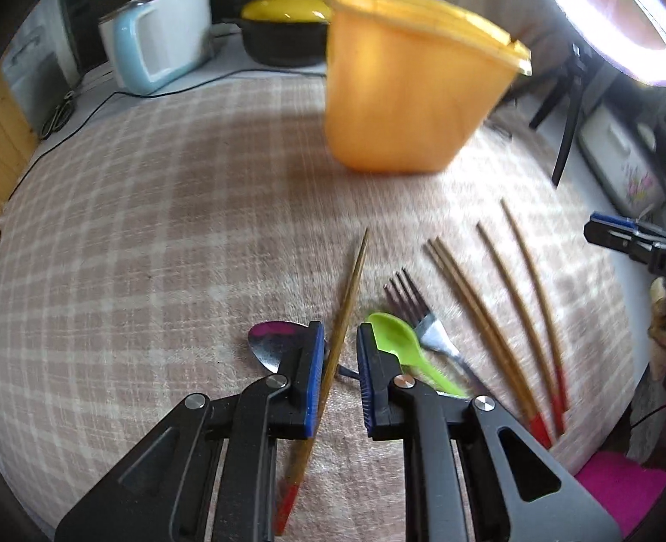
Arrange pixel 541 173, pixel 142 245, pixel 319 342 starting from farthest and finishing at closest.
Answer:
pixel 541 173, pixel 142 245, pixel 319 342

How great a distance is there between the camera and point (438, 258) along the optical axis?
0.187 metres

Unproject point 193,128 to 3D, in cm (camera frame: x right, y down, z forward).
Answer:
(-14.1, -14.2, 21.2)

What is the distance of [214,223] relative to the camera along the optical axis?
17.7 cm

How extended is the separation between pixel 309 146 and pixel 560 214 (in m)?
0.312

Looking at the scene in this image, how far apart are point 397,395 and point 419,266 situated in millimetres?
125

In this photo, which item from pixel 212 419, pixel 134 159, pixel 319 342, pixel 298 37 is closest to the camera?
pixel 212 419

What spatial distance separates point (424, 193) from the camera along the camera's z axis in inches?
8.27

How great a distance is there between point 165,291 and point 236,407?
12.8 cm

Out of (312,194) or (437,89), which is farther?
(312,194)

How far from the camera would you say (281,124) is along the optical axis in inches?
8.77

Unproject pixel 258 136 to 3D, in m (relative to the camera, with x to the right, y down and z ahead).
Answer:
(-0.069, -0.123, 0.214)

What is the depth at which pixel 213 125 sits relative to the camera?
0.215 metres

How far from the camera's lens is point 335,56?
12.6cm

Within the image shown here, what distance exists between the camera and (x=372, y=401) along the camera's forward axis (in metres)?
0.072

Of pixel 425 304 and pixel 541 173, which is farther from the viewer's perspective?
pixel 541 173

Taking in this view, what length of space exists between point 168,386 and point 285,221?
14.0 cm

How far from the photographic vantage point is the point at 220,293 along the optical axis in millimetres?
160

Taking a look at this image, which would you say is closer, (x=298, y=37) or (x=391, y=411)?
(x=391, y=411)

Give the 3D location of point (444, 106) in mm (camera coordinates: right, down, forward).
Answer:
(73, -108, 139)

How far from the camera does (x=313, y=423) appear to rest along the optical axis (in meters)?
0.068

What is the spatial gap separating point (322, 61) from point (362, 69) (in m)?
0.235

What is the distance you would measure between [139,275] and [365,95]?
19.7 cm
